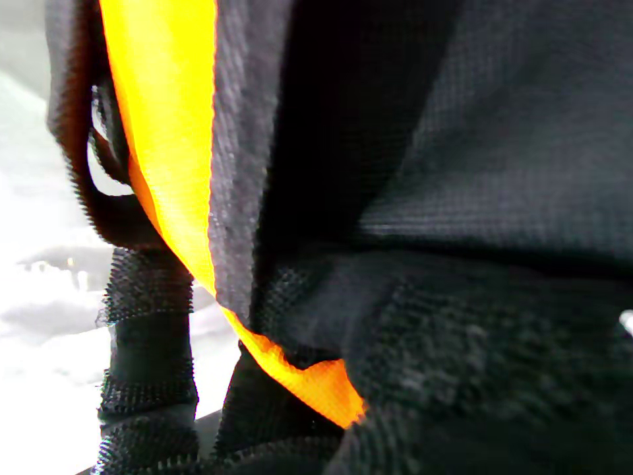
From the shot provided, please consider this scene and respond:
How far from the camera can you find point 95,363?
2.082 ft

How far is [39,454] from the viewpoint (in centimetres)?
65.9

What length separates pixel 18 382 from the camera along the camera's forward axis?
1.923 ft

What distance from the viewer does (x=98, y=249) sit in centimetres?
56.9

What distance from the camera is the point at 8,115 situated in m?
0.441

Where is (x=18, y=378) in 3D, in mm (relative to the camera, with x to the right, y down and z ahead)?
(-473, 224, 583)

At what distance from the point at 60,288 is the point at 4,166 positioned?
19.4cm

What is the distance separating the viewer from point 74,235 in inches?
21.52

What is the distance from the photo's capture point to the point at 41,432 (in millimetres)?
642

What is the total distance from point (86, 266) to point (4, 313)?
0.408 feet

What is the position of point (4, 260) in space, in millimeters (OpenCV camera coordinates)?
(-432, 33, 514)

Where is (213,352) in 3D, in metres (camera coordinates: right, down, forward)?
(-0.204, 0.230, 0.725)

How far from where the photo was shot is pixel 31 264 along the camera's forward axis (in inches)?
20.97

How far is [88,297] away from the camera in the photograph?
0.585m

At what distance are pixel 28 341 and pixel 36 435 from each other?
0.662 feet
